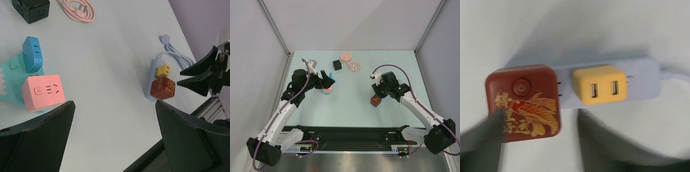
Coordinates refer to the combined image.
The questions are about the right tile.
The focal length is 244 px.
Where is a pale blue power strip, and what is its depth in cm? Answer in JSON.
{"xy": [640, 77], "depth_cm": 25.0}
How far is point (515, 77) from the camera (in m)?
0.186
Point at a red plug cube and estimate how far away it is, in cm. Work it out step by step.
Pixel: (522, 102)
Opposite edges: (519, 67), (528, 139)
Size in pixels = √((528 − 519)² + (139 − 67)²) = 73 px
Actual size ≈ 5.8 cm
Distance = focal length × actual size ÷ size in pixels = 244 × 5.8 ÷ 73 = 19.4 cm
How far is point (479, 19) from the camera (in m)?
0.254
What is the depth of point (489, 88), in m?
0.187
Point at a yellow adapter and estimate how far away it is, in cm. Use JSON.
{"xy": [598, 84], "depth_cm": 20.2}
